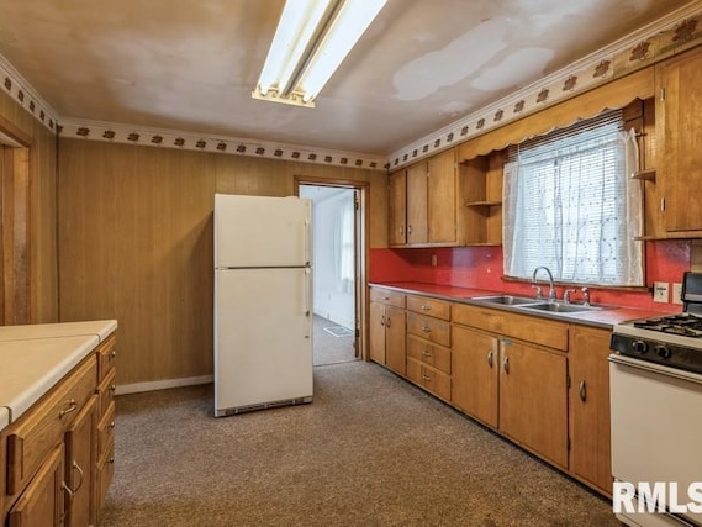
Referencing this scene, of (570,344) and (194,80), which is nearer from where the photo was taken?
(570,344)

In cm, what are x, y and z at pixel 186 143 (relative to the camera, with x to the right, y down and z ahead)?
(-154, -112, 361)

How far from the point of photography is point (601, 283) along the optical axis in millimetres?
2455

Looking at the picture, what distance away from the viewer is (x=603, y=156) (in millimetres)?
2418

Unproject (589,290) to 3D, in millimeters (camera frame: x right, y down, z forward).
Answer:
(1581, 181, 2551)

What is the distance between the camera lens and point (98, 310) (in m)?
3.36

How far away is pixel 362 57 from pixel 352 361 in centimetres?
320

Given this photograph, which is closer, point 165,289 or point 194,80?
point 194,80

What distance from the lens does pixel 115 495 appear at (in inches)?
77.8

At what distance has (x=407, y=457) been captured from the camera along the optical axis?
2.33 metres

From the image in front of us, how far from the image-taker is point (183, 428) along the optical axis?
2741mm

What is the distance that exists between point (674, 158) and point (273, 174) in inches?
125

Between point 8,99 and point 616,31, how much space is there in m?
3.48

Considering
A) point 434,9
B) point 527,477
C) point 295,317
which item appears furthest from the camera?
point 295,317

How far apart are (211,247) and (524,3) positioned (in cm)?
309

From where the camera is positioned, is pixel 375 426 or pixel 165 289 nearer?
pixel 375 426

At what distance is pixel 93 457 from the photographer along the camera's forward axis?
4.99 feet

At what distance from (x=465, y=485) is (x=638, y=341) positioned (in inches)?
44.6

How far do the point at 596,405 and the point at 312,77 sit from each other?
235 centimetres

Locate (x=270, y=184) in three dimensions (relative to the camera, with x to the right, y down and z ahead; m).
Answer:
(-0.82, -0.81, 3.93)

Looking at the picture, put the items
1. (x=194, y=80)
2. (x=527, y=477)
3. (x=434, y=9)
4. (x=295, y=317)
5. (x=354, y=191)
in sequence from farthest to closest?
(x=354, y=191) → (x=295, y=317) → (x=194, y=80) → (x=527, y=477) → (x=434, y=9)

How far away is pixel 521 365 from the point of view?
234cm

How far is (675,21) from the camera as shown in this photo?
5.94 feet
